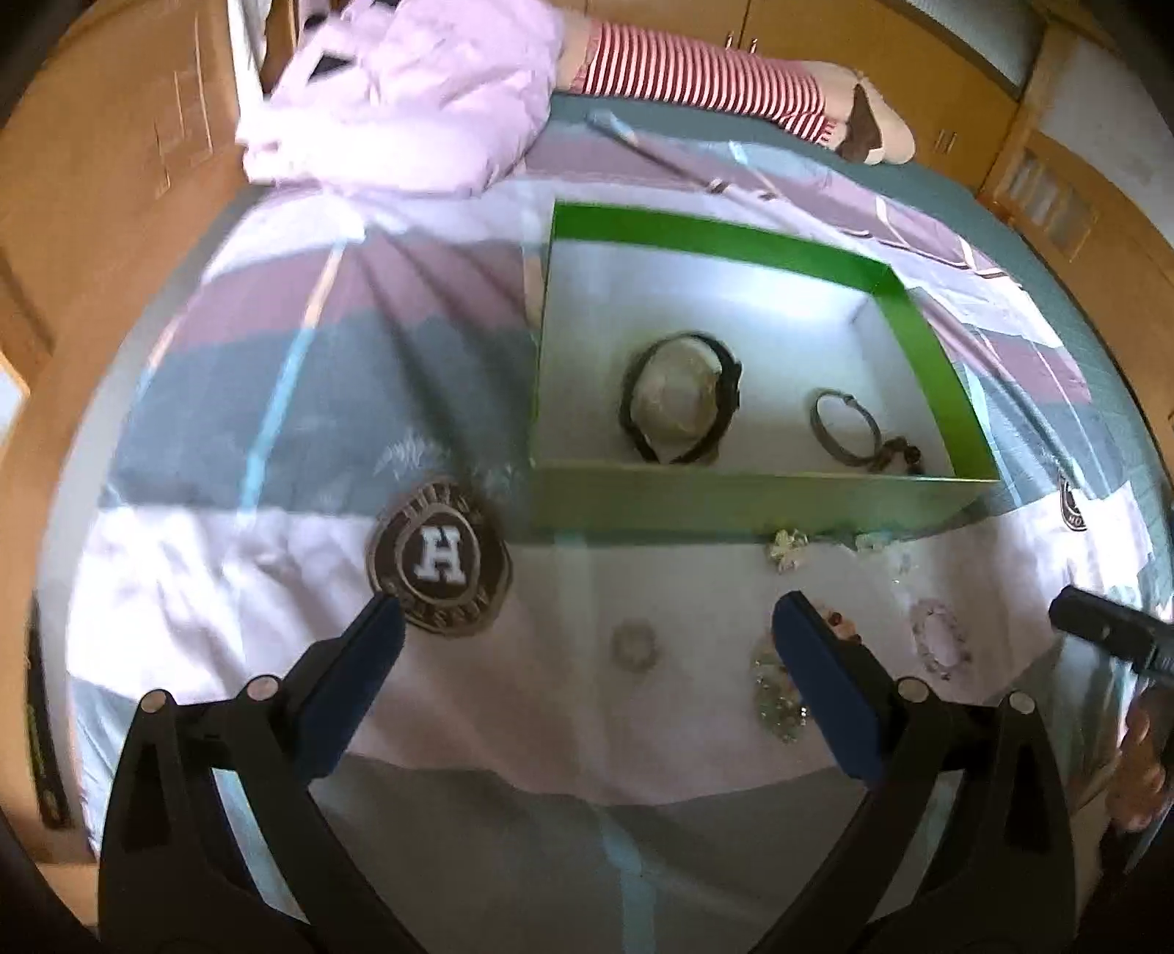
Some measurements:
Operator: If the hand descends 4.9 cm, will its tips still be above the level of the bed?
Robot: Yes
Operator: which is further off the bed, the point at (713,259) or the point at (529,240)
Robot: The point at (713,259)
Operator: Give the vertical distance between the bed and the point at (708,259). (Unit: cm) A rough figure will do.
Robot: About 4 cm
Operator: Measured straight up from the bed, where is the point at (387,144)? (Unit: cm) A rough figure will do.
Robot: About 7 cm
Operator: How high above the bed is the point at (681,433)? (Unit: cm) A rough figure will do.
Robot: About 2 cm
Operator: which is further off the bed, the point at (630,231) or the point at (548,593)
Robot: The point at (630,231)
